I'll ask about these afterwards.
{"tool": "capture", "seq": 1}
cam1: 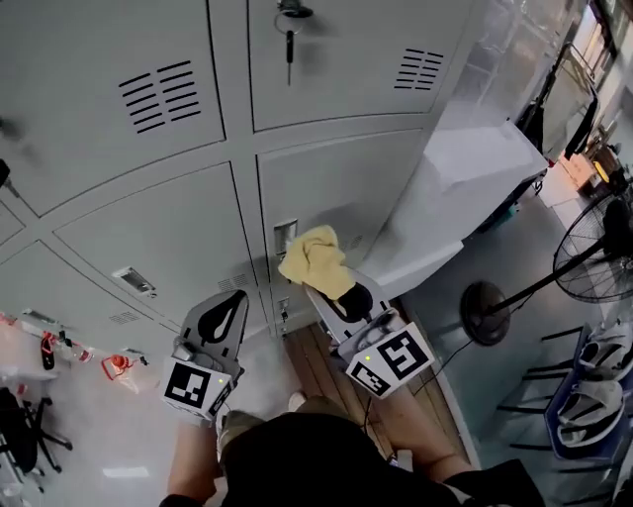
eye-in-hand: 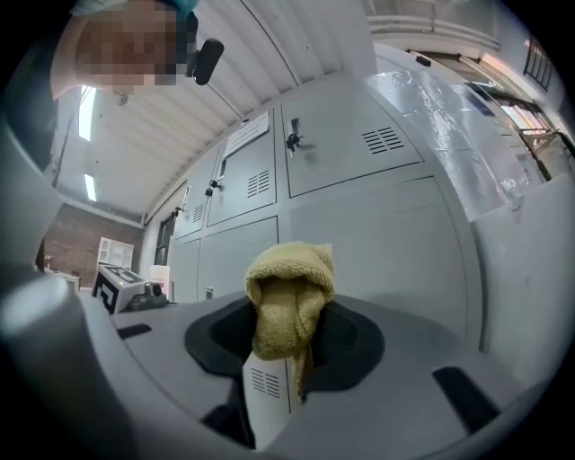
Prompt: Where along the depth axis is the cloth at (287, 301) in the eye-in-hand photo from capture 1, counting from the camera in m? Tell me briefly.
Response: It's about 0.073 meters away.

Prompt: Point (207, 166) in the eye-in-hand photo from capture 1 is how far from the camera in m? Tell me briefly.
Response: Close to 0.536 meters.

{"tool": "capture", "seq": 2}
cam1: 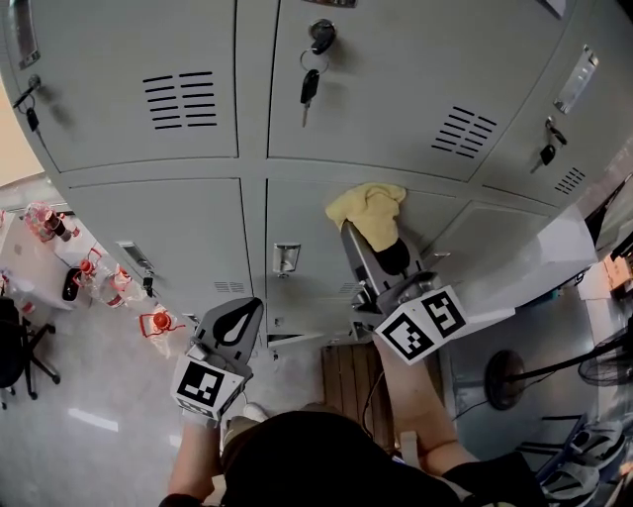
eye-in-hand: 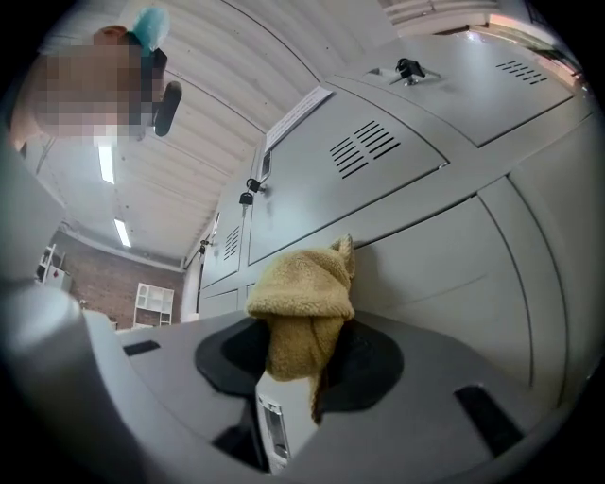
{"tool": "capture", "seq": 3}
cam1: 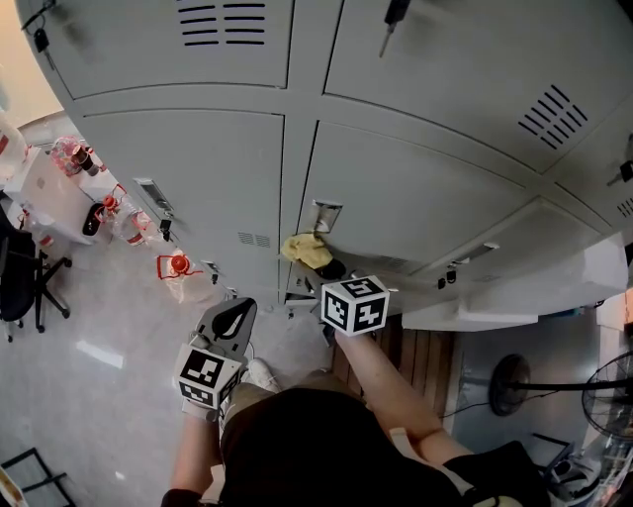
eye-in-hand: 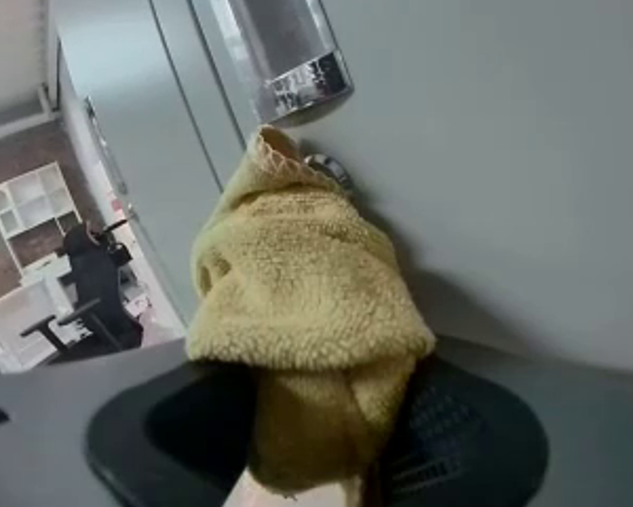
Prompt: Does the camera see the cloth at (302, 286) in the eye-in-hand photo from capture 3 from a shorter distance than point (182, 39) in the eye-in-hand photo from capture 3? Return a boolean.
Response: True

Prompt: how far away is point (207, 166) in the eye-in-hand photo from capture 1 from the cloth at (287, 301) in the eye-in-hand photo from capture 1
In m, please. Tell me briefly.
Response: Estimated: 0.663 meters.

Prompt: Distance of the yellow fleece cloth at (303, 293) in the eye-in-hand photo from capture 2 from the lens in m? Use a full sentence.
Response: The camera is 0.069 meters from the yellow fleece cloth at (303, 293) in the eye-in-hand photo from capture 2.

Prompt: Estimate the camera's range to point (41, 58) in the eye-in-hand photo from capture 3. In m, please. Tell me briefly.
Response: I'd estimate 2.323 meters.

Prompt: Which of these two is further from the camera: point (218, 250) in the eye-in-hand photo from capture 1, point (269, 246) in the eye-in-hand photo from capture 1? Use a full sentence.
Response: Point (218, 250) in the eye-in-hand photo from capture 1 is more distant.

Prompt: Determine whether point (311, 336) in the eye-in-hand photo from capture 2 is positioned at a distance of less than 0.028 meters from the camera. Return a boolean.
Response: False

